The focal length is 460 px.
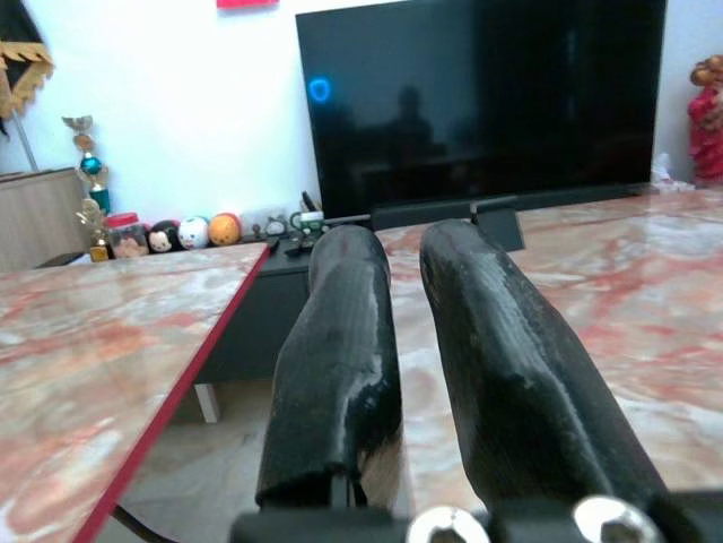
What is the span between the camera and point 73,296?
732 mm

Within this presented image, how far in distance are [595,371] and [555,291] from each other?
48.8 centimetres

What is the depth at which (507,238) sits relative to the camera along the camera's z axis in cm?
66.6

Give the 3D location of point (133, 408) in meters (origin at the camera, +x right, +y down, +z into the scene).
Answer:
(-0.205, 0.130, 0.404)

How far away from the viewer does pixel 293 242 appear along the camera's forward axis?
1.393m

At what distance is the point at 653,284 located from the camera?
1.657ft

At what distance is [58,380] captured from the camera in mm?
472

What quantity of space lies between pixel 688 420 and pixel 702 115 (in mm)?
1354

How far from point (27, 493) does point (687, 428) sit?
0.453 m

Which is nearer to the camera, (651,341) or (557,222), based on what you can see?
(651,341)

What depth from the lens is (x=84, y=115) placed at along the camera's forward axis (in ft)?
4.712

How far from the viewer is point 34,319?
2.134 feet

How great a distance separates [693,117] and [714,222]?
0.879 meters

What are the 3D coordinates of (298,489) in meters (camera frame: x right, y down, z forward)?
(-0.009, 0.030, 0.060)

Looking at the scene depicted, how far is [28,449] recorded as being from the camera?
1.204ft

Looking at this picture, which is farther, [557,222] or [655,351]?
[557,222]

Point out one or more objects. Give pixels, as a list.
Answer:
- dark television [475, 101]

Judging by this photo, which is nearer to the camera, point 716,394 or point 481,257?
point 481,257
